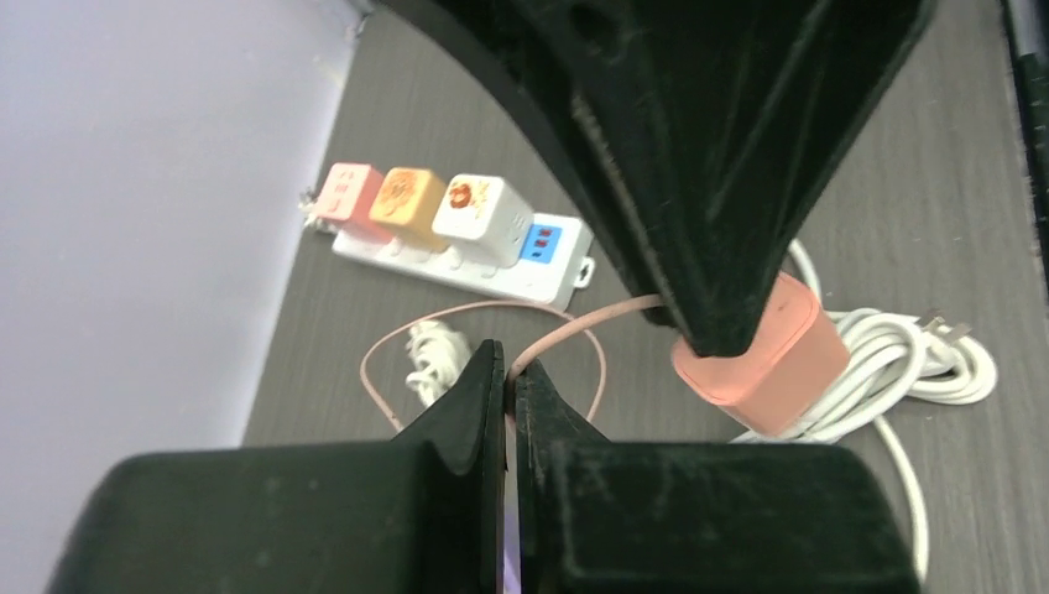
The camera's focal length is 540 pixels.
Give me the depth of the small white socket block at pixel <483, 219>. (in cm) Tell me briefly. -> The camera is 42.0 cm from the small white socket block at pixel <483, 219>.
Not the length, the width: how wide is the small white socket block at pixel <483, 219>? (in cm) Tell me briefly. -> Close to 7.4 cm.
what is distance between the small white socket block at pixel <483, 219> and the pink plug at pixel <770, 383>
(in cm) Tell me briefly. -> That's roughly 30.3 cm.
Where along the depth axis is the pink plug at pixel <770, 383>, counting from the camera? (in cm) Tell me briefly. -> 14.8 cm.
